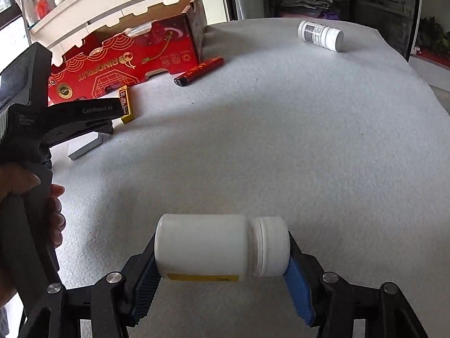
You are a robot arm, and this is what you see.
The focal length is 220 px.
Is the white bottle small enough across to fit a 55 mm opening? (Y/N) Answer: Y
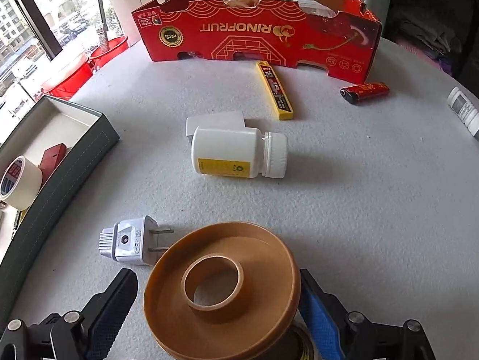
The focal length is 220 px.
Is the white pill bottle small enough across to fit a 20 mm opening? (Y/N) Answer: N
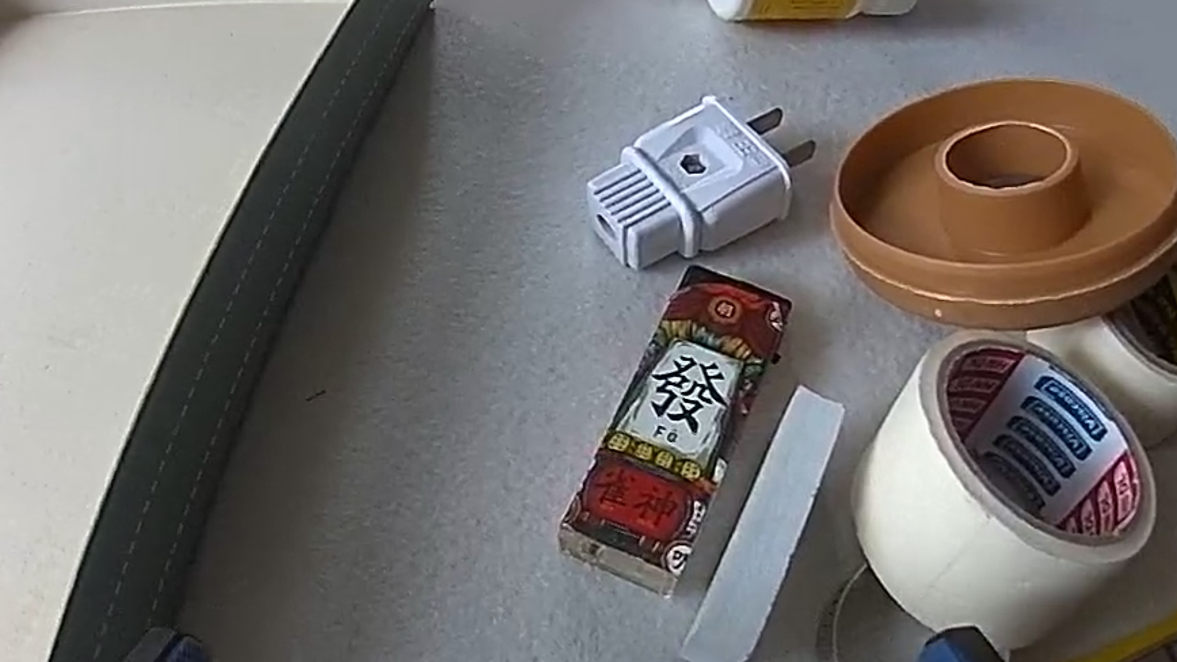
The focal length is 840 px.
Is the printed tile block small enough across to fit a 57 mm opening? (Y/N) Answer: Y
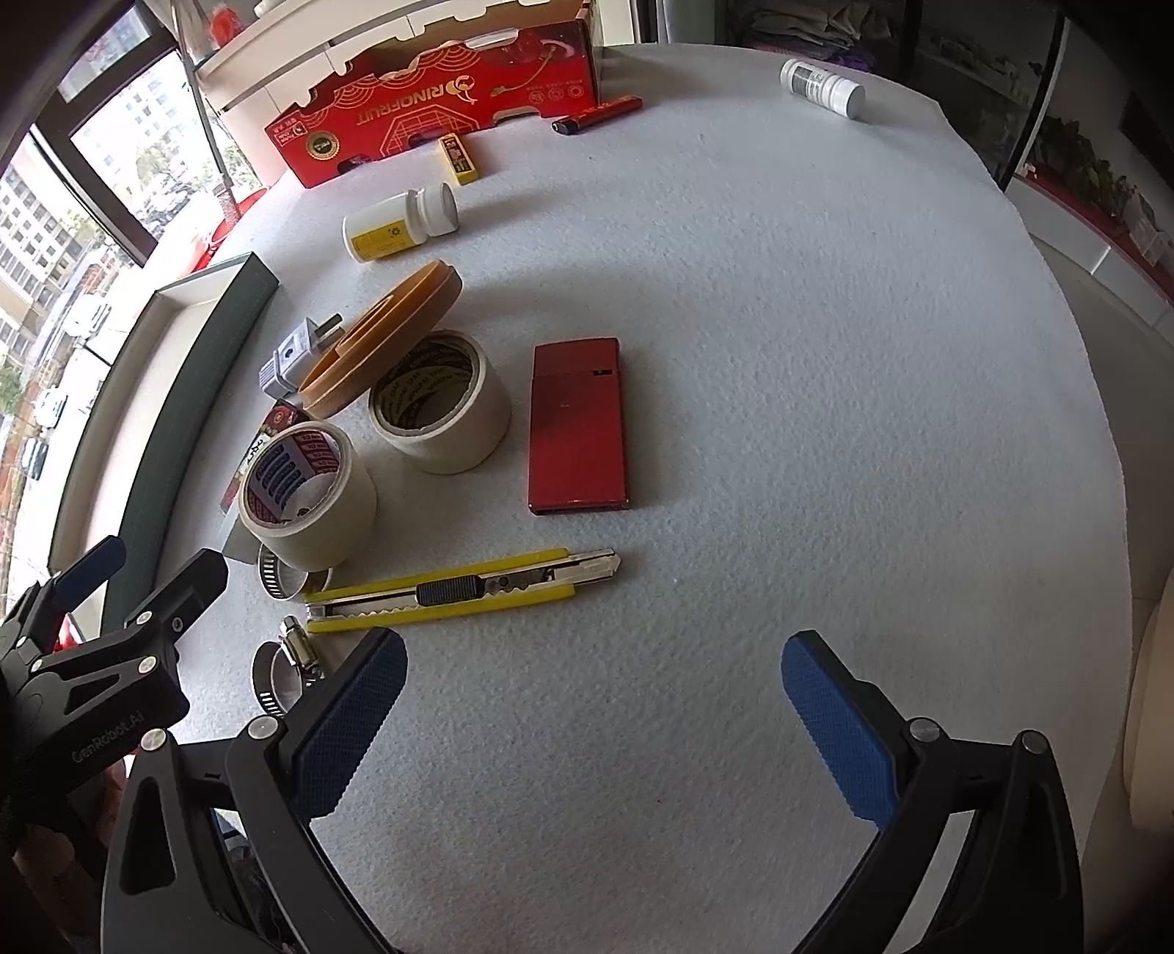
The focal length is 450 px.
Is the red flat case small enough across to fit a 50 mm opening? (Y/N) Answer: Y
